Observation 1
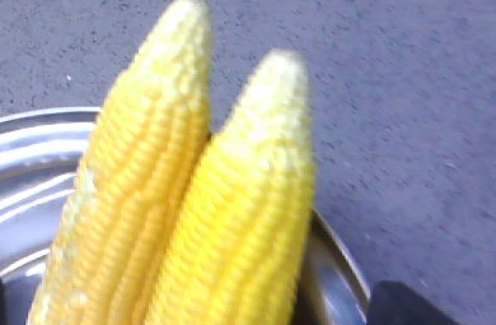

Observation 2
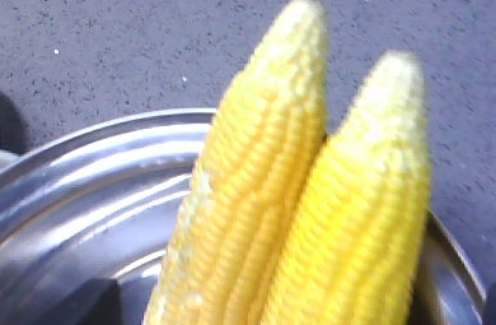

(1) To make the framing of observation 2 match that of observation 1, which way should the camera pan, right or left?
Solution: Right
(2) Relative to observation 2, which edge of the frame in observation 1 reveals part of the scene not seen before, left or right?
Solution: Right
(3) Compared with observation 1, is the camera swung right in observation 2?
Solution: No
